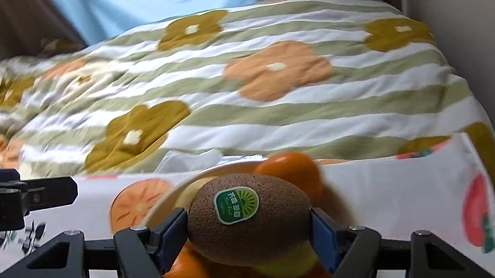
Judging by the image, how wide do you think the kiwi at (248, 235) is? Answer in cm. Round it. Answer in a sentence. I'd say 5 cm.
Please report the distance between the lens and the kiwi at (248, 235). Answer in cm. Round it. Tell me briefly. 12 cm or so.
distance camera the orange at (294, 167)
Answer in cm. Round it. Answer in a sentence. The orange at (294, 167) sits about 23 cm away.
